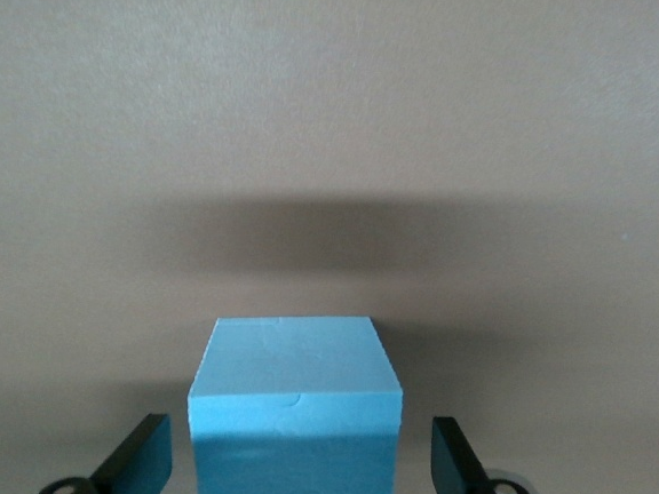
Q: the depth at the point at <412, 185>? Report lengths in centimetres.
A: around 17.3 cm
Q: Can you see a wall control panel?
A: no
